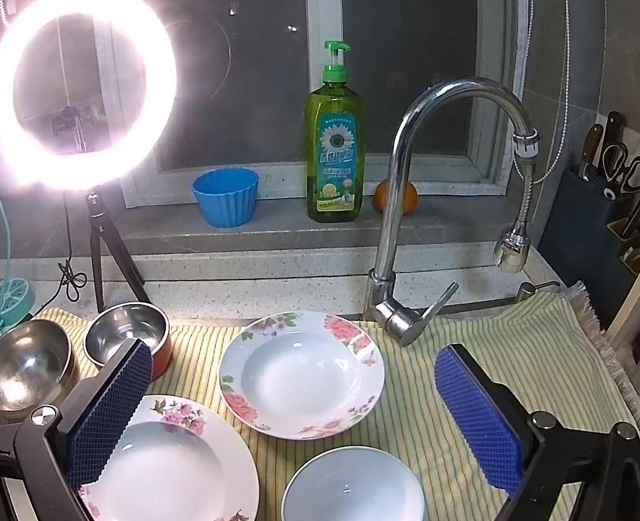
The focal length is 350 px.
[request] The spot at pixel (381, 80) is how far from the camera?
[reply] 56.9 cm
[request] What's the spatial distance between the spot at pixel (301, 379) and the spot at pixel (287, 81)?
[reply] 47.0 cm
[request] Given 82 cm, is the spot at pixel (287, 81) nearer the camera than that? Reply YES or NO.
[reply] YES
